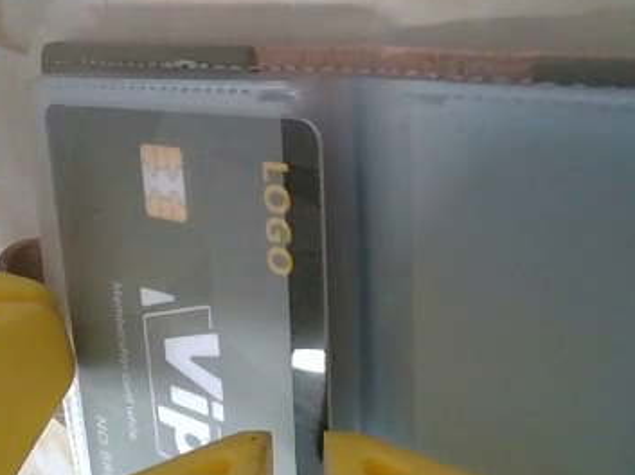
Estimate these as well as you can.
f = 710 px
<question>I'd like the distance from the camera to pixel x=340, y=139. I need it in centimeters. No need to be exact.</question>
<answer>9 cm</answer>
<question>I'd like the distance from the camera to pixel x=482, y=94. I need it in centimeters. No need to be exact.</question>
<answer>8 cm</answer>
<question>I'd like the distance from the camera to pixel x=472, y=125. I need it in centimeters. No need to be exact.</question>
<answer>8 cm</answer>
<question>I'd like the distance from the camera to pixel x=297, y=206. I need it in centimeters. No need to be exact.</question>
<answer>9 cm</answer>
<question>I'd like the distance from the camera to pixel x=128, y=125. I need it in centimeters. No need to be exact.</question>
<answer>11 cm</answer>
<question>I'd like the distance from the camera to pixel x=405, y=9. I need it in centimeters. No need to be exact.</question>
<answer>9 cm</answer>
